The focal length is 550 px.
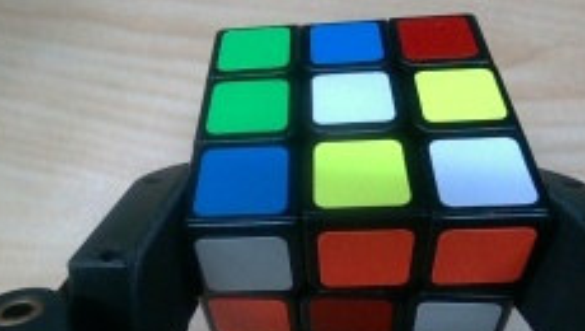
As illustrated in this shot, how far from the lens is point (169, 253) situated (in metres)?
0.078

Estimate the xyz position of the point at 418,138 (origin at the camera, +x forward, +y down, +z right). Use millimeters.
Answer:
(88, -4, 20)

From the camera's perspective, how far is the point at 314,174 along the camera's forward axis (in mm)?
84

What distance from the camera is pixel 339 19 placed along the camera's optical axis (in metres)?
0.207

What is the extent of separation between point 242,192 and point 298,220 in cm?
1.0

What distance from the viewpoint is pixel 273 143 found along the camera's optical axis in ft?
0.294

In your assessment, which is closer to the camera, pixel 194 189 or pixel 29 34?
pixel 194 189

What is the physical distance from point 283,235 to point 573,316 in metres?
0.042

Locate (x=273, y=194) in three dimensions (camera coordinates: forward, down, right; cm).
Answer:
(8.2, 0.4, -0.3)

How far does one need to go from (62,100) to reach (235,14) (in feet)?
0.231

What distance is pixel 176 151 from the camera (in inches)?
6.90

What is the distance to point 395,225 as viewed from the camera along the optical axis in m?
0.079

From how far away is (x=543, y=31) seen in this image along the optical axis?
19.6 cm

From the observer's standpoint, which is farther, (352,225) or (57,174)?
(57,174)

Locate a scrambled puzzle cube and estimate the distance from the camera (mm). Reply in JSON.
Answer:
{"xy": [359, 192], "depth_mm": 81}

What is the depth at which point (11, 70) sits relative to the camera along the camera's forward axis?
20.2cm

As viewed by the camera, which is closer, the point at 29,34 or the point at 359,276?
the point at 359,276

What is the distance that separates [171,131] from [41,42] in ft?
0.236
